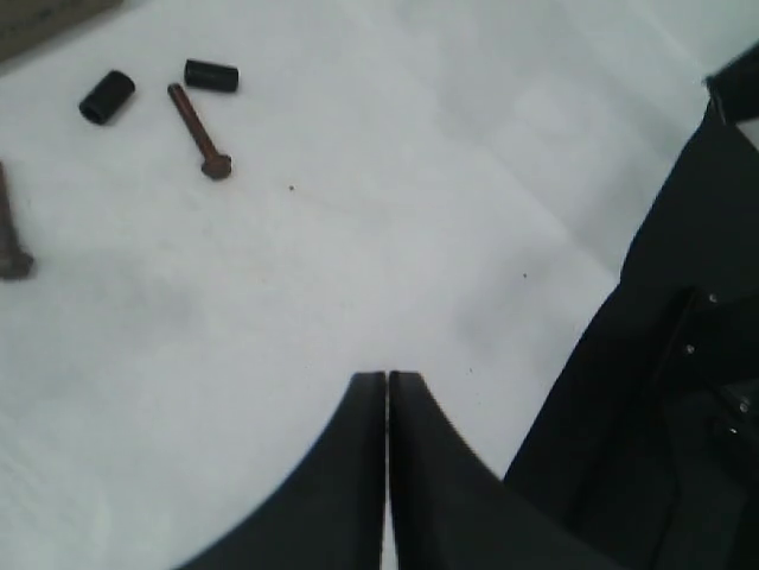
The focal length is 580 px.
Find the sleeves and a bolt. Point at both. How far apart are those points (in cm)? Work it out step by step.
Sleeves: at (107, 95), depth ≈ 36.2 cm
Bolt: at (198, 132), depth ≈ 38.6 cm
Gap across the image ≈ 5.1 cm
Depth gap = 38.6 − 36.2 = 2.4 cm
Distance = √(gap across the image² + depth gap²) = √(5.1² + 2.4²) = 5.6 cm
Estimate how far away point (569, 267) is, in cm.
50.8
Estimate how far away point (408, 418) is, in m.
0.095
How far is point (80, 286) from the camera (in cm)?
33.4
